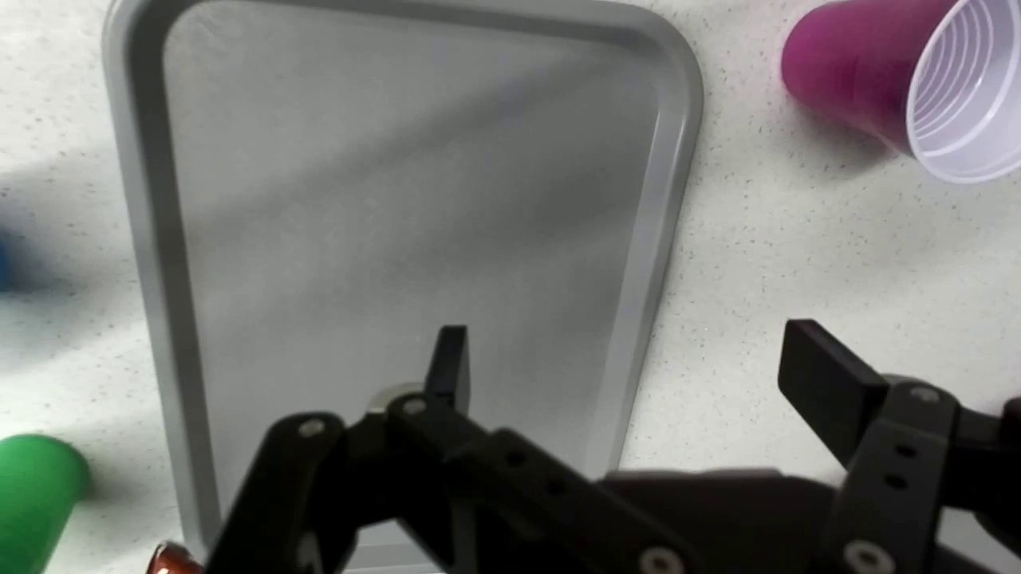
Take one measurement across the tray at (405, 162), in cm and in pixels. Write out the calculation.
True span ≈ 31.1 cm
Opposite edges: (141, 280), (682, 190)
Span in the image = √((682 − 141)² + (280 − 190)²) = 548 px
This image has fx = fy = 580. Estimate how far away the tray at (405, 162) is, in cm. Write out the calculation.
Depth = focal length × true span ÷ span in the image = 580 × 31.1 ÷ 548 = 32.9 cm
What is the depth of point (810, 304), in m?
0.431
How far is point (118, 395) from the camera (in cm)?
36.1
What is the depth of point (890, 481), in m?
0.085
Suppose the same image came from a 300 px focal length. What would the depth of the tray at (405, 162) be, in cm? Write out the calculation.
Depth = focal length × true span ÷ span in the image = 300 × 31.1 ÷ 548 = 17.0 cm
